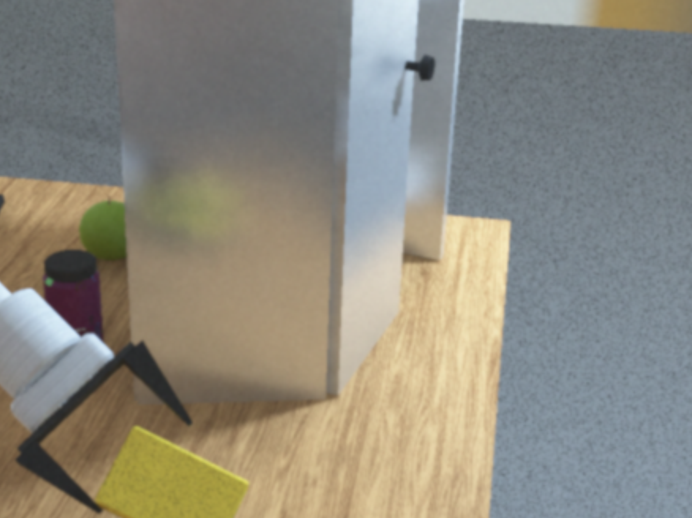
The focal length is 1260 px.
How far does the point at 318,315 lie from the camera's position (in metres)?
1.275

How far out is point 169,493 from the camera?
0.994 metres

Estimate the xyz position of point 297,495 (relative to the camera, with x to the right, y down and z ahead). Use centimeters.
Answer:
(-4.5, 22.1, 116.8)

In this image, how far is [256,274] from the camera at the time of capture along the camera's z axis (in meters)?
1.247

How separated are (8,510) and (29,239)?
59.1 cm

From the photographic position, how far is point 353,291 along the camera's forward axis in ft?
4.280

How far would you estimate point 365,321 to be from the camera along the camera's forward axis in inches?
53.92

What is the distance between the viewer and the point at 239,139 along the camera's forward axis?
1183 millimetres

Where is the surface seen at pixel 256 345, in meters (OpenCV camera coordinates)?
(-0.091, 0.088, 1.282)

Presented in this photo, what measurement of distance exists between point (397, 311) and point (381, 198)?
19.7 centimetres

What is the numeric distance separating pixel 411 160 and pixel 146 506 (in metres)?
0.719

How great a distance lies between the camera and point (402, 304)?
1.521 metres

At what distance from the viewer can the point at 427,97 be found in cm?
154.4

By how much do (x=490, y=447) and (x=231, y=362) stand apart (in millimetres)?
277

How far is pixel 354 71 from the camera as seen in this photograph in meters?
1.181

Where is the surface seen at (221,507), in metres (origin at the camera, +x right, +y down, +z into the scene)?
(-0.099, 0.199, 0.996)

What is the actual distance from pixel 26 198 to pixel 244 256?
2.120 ft
